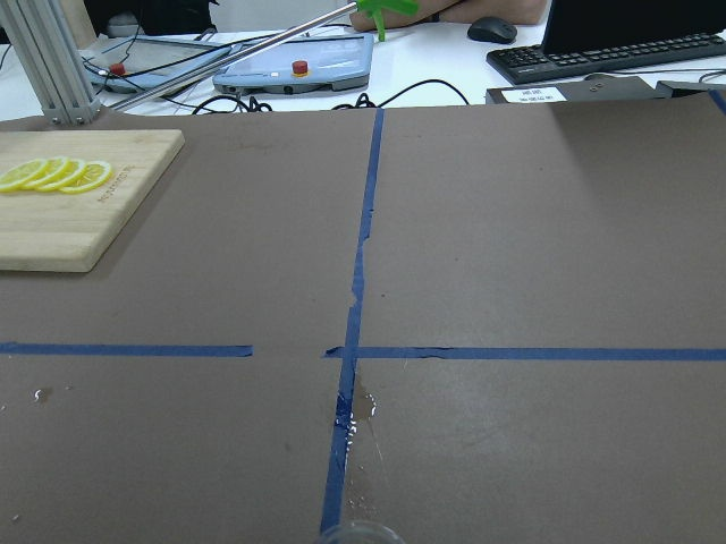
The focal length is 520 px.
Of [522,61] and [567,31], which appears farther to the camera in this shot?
[522,61]

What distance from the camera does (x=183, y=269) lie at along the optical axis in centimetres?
45.4

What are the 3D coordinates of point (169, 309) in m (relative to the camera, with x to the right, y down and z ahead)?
(-0.155, 0.032, 0.417)

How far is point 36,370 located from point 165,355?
0.09m

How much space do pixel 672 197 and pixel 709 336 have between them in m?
0.17

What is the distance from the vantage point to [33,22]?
1.960ft

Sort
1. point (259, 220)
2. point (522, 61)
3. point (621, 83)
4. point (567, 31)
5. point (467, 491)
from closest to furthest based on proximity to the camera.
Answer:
point (467, 491) < point (259, 220) < point (567, 31) < point (621, 83) < point (522, 61)

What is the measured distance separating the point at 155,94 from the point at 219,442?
2.641 feet

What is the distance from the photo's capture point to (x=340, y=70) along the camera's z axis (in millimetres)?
967

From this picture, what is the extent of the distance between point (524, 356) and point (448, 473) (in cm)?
10.3

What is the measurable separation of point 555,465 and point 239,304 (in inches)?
9.96

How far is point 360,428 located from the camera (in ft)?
1.07

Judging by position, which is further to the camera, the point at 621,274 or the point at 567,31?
the point at 567,31

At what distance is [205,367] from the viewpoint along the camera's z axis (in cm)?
37.1

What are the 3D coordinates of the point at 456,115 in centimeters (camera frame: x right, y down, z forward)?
(11.3, -19.0, 64.2)

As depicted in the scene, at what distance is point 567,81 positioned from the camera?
37.20 inches

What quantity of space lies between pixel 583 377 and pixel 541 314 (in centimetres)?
5.9

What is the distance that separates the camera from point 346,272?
43.8 cm

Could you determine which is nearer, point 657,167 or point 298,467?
point 298,467

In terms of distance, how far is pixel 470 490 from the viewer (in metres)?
0.29

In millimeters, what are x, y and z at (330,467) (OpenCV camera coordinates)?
(-20, 116, 308)

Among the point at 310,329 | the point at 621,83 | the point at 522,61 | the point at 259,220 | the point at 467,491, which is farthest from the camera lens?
the point at 522,61

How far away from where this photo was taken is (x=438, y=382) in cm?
34.8
